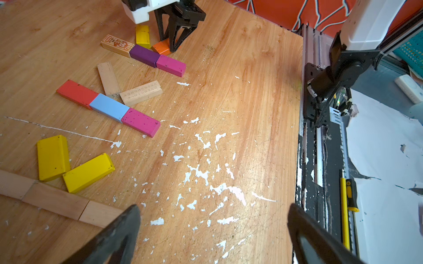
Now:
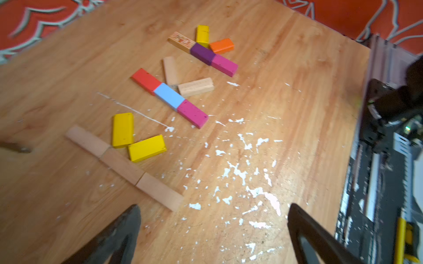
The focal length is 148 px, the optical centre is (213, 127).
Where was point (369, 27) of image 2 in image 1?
[300, 18]
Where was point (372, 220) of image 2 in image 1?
[322, 185]
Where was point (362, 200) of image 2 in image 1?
[313, 170]
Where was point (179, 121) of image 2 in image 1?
[126, 134]
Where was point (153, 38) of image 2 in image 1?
[82, 43]
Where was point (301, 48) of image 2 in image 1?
[245, 41]
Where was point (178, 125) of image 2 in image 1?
[126, 138]
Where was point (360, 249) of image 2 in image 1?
[316, 214]
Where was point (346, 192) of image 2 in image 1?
[299, 167]
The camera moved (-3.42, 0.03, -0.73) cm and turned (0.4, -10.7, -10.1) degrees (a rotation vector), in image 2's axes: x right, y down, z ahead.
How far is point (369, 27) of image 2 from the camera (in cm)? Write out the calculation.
Same point in image 1: (300, 18)
Lens distortion: small, but non-square pixels can throw off triangulation
Depth by eye ≈ 50.1 cm
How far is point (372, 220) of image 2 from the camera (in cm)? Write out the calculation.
Same point in image 1: (322, 185)
Lens distortion: small, but non-square pixels can throw off triangulation
Depth by eye ≈ 27.4 cm
